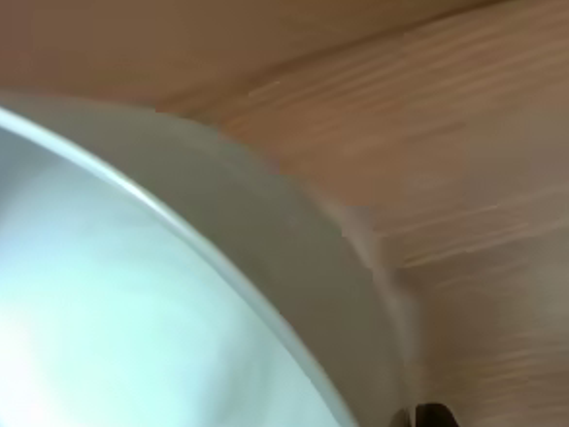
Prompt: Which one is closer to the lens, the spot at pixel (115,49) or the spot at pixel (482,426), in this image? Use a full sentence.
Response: Of the spot at pixel (115,49) and the spot at pixel (482,426), the shallower in depth is the spot at pixel (482,426).

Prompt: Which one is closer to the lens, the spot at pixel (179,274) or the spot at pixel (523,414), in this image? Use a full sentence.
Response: Of the spot at pixel (179,274) and the spot at pixel (523,414), the shallower in depth is the spot at pixel (179,274).

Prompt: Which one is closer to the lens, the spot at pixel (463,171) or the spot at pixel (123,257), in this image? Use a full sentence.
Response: Of the spot at pixel (463,171) and the spot at pixel (123,257), the shallower in depth is the spot at pixel (123,257).

